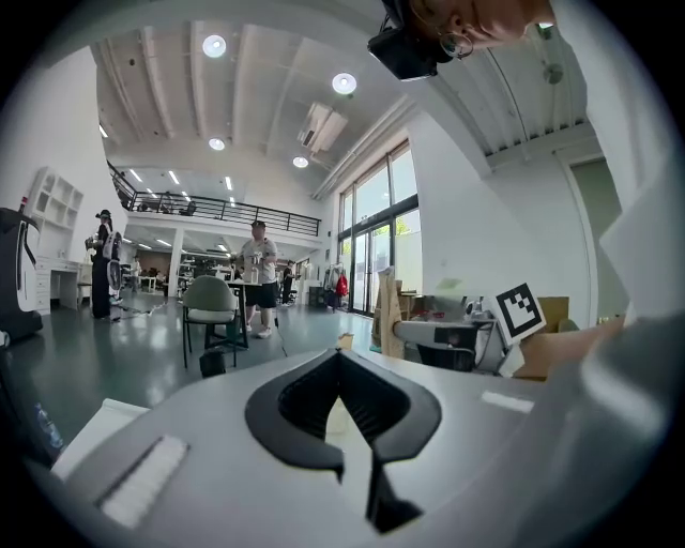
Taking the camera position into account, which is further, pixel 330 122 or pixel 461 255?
pixel 330 122

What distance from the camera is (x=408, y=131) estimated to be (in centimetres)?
294.9

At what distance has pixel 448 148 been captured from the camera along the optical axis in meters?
2.125

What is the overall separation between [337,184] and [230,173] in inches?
172.42

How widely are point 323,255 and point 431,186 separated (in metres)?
4.606

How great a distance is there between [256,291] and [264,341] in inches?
29.05

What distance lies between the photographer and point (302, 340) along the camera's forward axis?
215.0 cm

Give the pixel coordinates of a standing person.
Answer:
(258, 260)

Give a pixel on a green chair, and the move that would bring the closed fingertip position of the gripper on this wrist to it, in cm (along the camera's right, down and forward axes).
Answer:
(209, 305), offset (-101.7, 22.5, 94.6)

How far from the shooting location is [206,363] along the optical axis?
18.6 cm

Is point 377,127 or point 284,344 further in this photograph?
point 377,127

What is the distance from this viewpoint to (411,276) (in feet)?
10.547

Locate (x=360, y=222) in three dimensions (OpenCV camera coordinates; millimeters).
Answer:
(686, -1489, 4836)

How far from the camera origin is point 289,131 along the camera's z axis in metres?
4.472

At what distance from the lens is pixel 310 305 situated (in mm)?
6109

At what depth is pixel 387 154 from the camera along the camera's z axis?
12.990 feet

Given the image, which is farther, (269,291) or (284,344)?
(269,291)

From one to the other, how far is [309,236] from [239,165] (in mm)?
4247

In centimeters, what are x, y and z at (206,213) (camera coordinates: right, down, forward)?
(-467.1, -201.3, 461.2)
